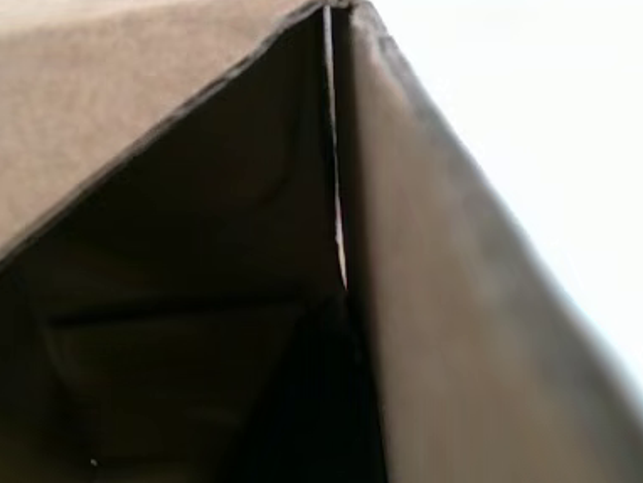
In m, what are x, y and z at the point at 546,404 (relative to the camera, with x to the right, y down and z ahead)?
(0.013, 0.010, 0.039)

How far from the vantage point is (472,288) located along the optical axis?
47 mm

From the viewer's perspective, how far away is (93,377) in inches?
3.71

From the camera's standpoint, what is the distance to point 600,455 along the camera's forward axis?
0.036 m

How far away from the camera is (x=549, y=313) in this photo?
4.2cm

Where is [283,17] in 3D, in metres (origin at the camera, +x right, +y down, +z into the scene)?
(-0.003, -0.019, 0.057)

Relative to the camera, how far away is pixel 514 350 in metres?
0.042

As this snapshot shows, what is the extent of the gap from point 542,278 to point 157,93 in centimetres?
3.4

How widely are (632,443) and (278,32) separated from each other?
0.041 meters

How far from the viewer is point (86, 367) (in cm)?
9.3

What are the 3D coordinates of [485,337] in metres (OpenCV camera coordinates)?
(0.011, 0.007, 0.045)

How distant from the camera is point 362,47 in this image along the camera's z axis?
5.9 cm

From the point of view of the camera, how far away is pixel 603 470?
3.6 centimetres

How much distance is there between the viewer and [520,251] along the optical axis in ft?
0.152

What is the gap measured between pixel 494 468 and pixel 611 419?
11 millimetres
